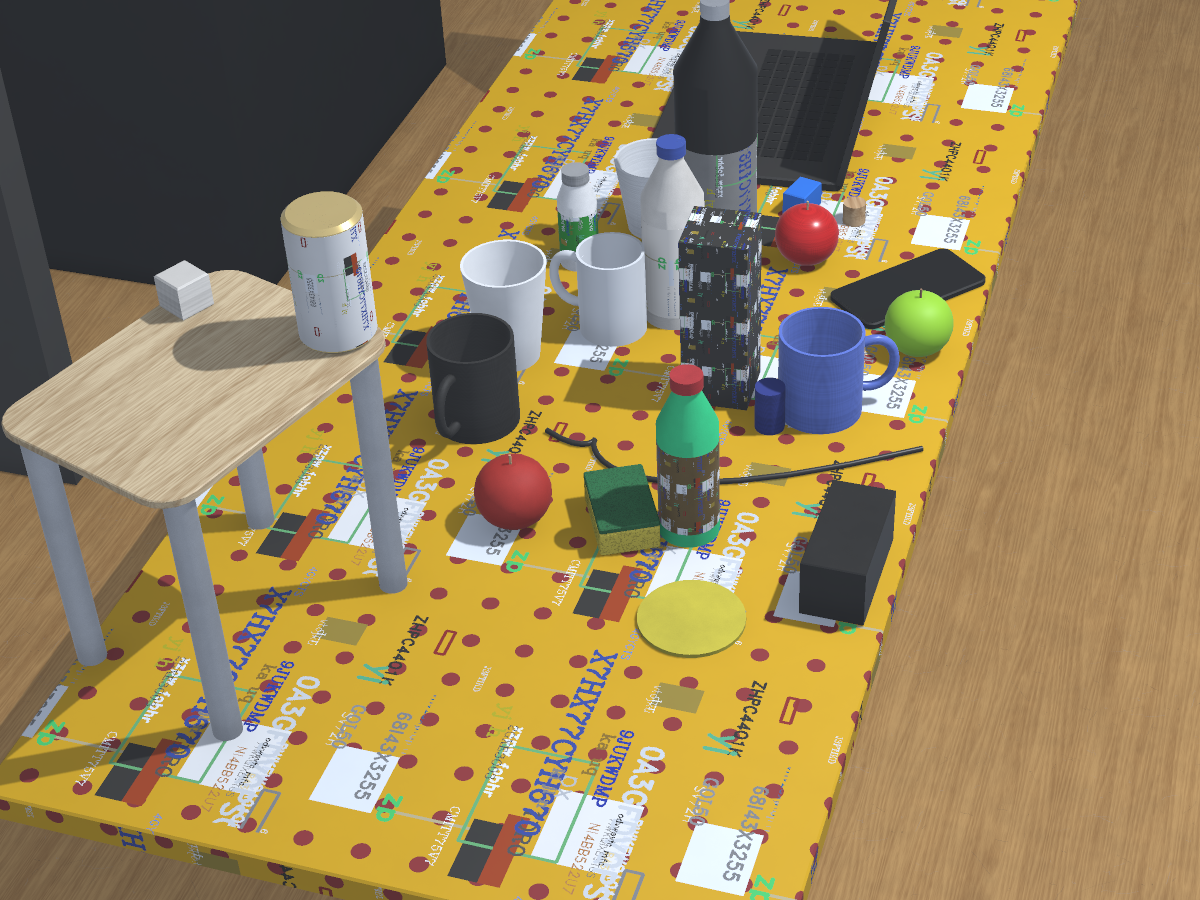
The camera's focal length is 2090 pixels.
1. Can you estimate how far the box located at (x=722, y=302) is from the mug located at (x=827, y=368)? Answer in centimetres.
12 centimetres
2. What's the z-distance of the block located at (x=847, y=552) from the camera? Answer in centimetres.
184 centimetres
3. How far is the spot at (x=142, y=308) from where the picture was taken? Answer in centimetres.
359 centimetres
